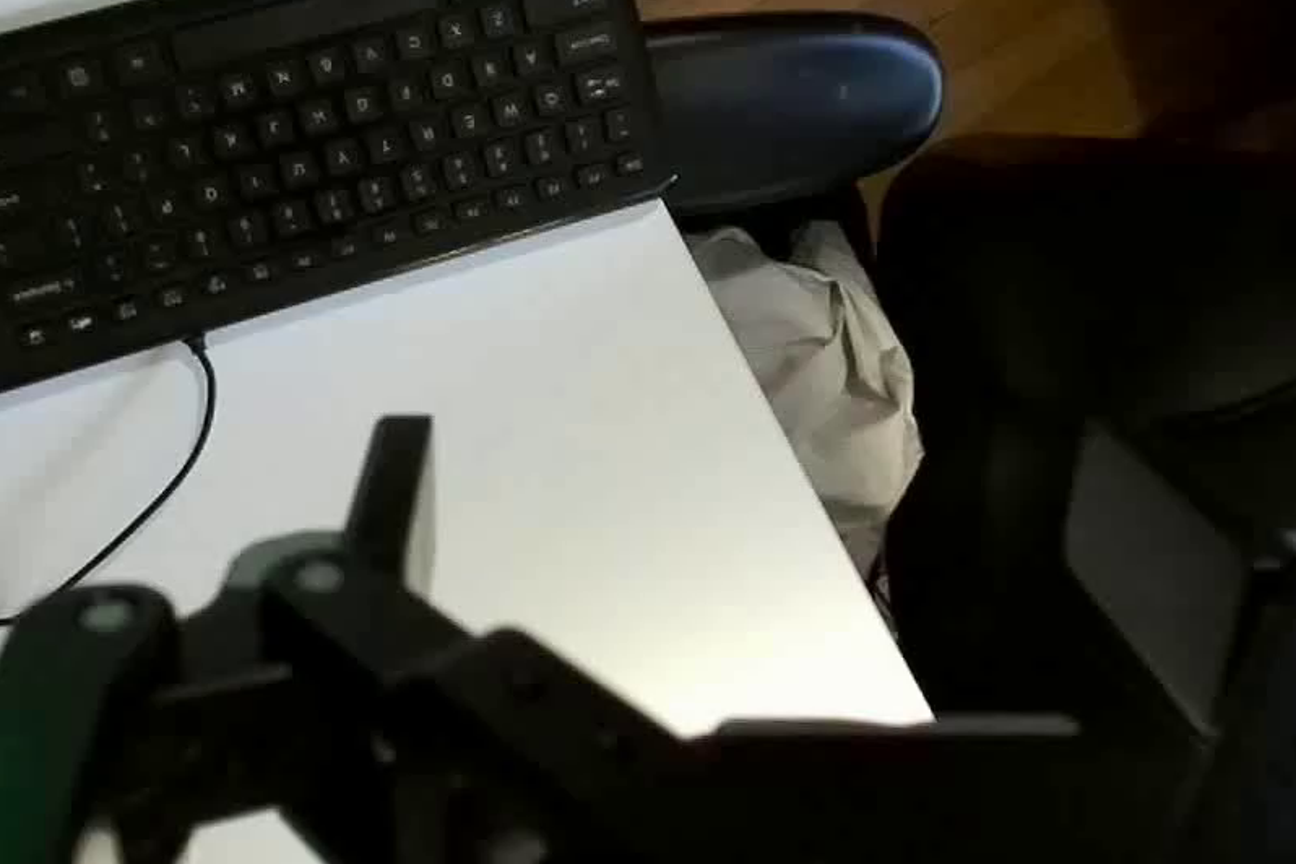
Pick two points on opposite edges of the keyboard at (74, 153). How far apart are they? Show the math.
Physical span ~ 13.6 cm
Endpoints: (42, 24), (124, 352)
Span in pixels = sqrt((124 - 42)**2 + (352 - 24)**2) = 338 px
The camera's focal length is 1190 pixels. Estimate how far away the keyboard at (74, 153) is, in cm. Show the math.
Distance from the camera = focal length * physical span / span in pixels = 1190 * 13.6 / 338 = 47.9 cm
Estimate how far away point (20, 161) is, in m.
0.48
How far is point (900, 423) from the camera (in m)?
0.83
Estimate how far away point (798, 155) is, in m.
0.65
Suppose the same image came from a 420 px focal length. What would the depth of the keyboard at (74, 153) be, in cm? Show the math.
Distance from the camera = focal length * physical span / span in pixels = 420 * 13.6 / 338 = 16.9 cm
